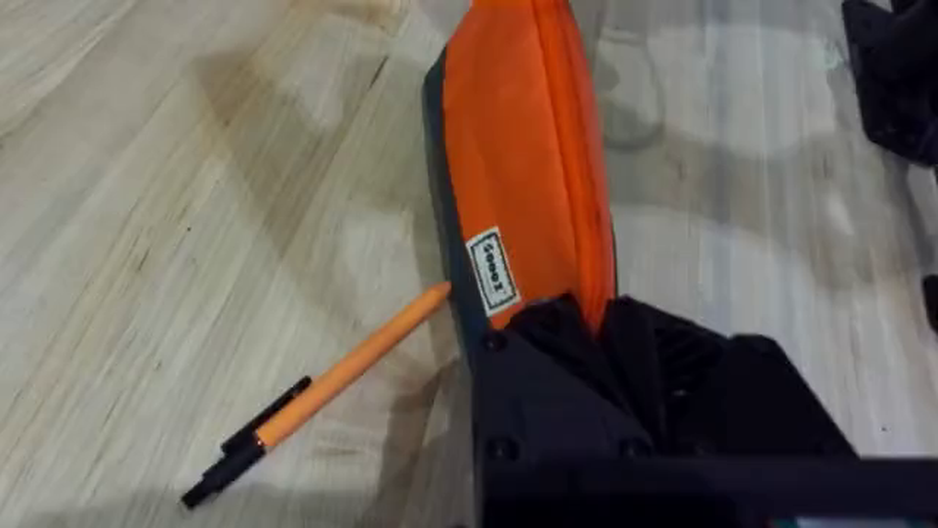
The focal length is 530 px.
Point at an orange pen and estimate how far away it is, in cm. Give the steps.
Pixel: (340, 371)
Edge pixels: (182, 500), (449, 281)
Apparent size = √((449 − 182)² + (500 − 281)²) = 345 px
Actual size ≈ 14.5 cm
Depth = focal length × actual size ÷ apparent size = 530 × 14.5 ÷ 345 = 22.3 cm
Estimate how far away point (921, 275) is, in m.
0.388
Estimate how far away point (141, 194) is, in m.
0.254
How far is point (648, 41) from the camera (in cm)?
42.1
